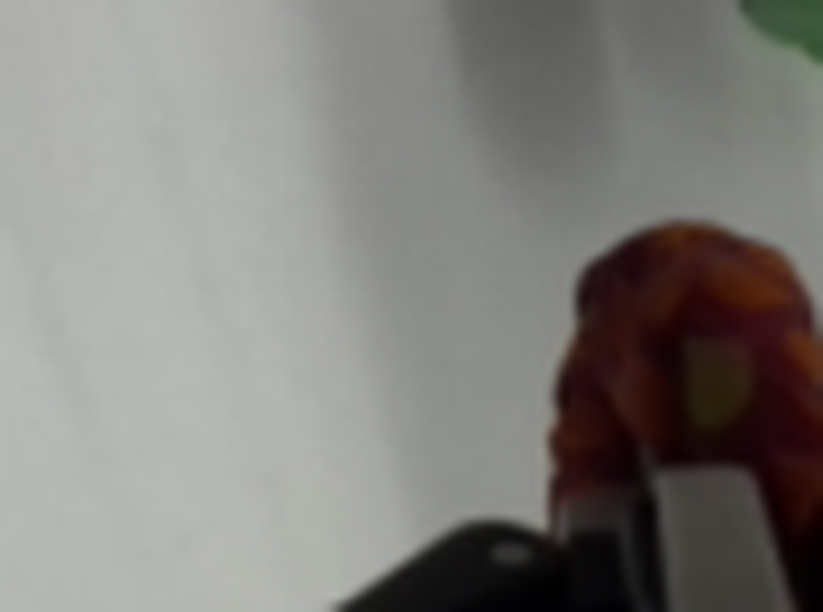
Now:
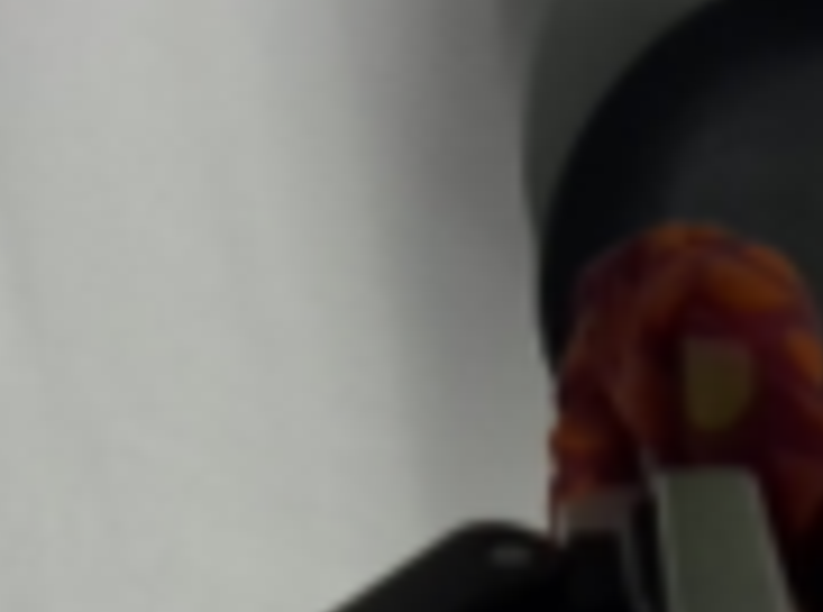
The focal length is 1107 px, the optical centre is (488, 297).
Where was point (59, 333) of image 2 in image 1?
out of view
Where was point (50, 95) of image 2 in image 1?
[364, 451]
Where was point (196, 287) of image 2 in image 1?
hidden
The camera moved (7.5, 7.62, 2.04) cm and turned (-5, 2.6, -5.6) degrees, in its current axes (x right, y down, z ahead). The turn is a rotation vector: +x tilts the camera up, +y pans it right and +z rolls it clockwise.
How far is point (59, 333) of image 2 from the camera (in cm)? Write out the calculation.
Match in image 1: out of view, so can't triangulate
Estimated depth: about 36.7 cm
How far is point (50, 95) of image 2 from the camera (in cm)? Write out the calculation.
Match in image 1: (364, 451)
Lens distortion: small
Corrected for the turn = (364, 451) rotated by (5, -2.6, 5.6) degrees = (304, 339)
Parallax in x = 304 - 50 = 254 px
Pixels from centre = 304 - 488 = -184 px
Depth = (focal length * move right - pixels from centre * move ahead) / parallax = (1107 * 7.5 - (-184) * 2.04) / 254 = (8302.5 - (-375.36)) / 254 = 8677.86 / 254 = 34.2 cm
